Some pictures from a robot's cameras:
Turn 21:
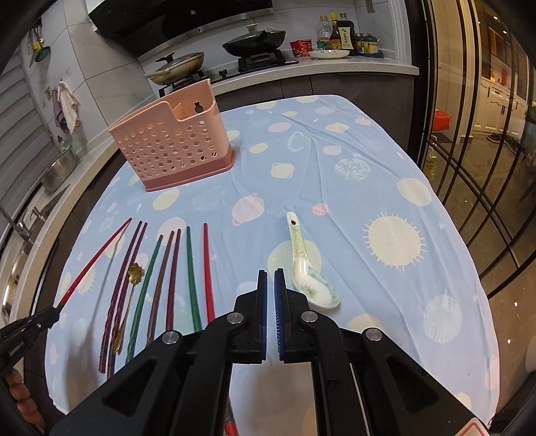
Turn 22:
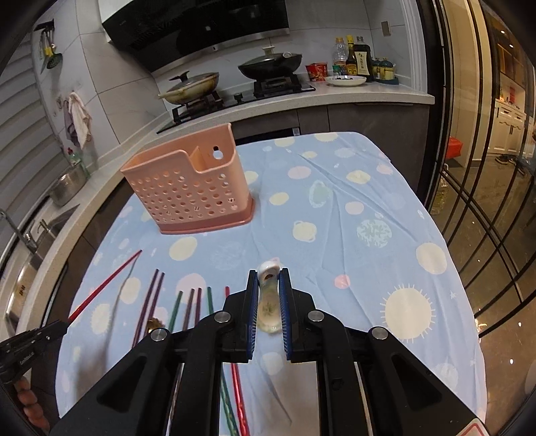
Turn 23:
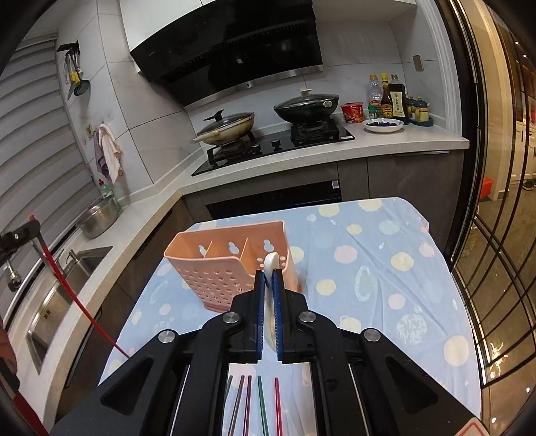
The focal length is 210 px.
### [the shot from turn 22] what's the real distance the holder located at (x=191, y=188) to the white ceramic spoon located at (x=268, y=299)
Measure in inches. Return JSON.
{"value_in": 8.7}

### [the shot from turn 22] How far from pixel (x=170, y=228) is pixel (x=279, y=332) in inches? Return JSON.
{"value_in": 10.4}

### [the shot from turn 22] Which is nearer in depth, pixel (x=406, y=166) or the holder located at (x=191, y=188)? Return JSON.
{"value": "holder located at (x=191, y=188)"}

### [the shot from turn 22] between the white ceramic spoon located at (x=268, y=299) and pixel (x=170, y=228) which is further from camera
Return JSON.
{"value": "pixel (x=170, y=228)"}

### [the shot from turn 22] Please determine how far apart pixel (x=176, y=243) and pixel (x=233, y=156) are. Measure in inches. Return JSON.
{"value_in": 7.0}

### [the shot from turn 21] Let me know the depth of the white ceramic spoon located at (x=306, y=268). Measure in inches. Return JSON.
{"value_in": 7.0}

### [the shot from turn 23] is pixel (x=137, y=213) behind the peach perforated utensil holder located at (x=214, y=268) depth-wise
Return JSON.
{"value": true}

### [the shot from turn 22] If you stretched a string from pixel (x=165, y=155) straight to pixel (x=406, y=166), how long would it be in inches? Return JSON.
{"value_in": 41.3}

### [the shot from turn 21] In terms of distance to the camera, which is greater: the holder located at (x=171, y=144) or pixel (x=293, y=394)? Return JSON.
{"value": "holder located at (x=171, y=144)"}

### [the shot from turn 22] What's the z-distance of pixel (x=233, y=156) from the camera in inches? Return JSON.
{"value_in": 10.8}

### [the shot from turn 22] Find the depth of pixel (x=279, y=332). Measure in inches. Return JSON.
{"value_in": 7.8}

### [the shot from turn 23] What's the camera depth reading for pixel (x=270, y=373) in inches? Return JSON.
{"value_in": 9.5}

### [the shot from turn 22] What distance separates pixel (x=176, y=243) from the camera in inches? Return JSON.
{"value_in": 13.0}

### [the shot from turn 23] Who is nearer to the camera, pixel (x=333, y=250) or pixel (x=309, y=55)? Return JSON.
{"value": "pixel (x=333, y=250)"}

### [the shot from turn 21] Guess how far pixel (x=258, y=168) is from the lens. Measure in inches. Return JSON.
{"value_in": 12.0}

